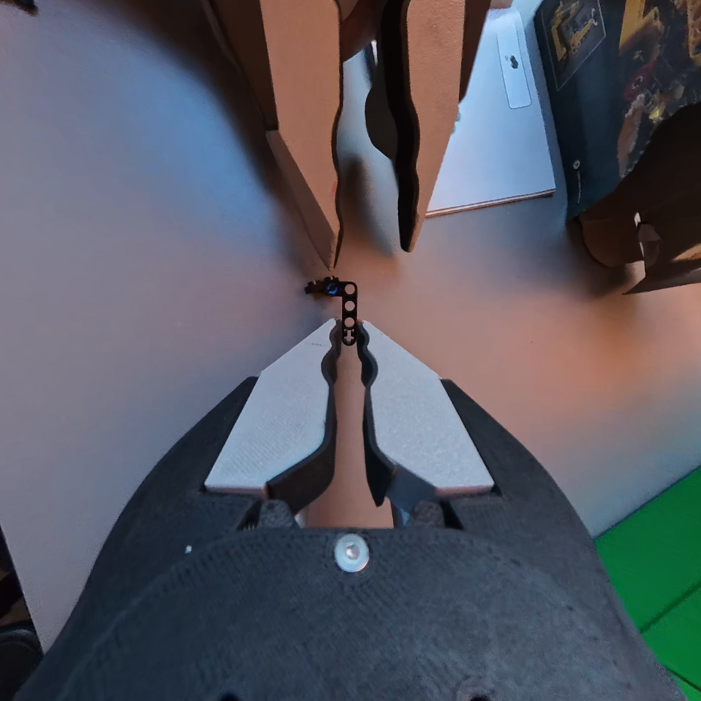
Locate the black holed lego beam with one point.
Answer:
(349, 311)

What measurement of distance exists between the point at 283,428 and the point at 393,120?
14.6cm

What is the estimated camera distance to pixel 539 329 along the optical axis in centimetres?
18.7

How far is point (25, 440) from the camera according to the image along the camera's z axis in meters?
0.145

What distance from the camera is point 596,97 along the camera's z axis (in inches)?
6.47

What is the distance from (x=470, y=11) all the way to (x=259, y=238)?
0.125 m

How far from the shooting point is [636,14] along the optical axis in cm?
14.0

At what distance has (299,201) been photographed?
0.416ft

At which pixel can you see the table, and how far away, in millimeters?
(114, 227), 154 millimeters

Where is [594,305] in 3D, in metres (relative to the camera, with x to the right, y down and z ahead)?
(0.160, -0.029, 0.193)

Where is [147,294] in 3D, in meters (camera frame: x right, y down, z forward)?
(-0.107, -0.030, 0.155)

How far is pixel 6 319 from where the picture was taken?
0.145m

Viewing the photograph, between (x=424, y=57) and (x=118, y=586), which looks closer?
(x=118, y=586)

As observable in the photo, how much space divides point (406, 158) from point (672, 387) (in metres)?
0.234

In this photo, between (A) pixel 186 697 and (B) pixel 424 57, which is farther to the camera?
(B) pixel 424 57

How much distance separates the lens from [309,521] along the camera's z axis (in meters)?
0.164

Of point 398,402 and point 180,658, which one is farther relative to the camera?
point 398,402

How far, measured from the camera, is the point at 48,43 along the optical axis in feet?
0.496

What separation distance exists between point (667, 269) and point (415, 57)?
18.9 cm
